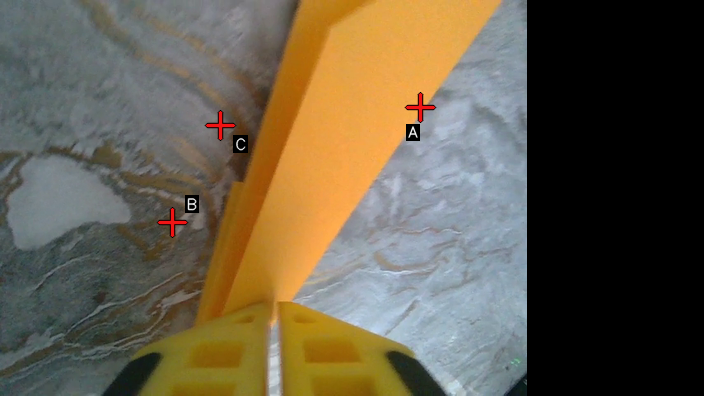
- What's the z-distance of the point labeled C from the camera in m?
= 0.077
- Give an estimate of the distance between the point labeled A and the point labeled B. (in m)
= 0.078
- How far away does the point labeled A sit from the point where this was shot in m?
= 0.096
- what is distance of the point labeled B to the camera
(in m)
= 0.078
